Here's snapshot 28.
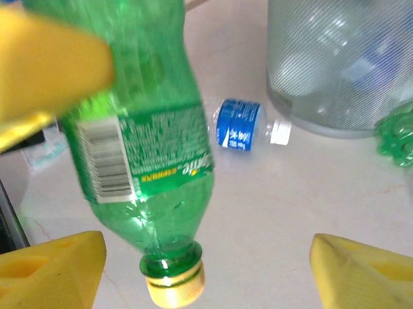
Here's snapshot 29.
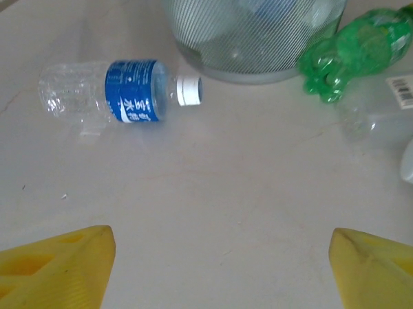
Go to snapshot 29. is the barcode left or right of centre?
right
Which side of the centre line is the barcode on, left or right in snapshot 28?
left
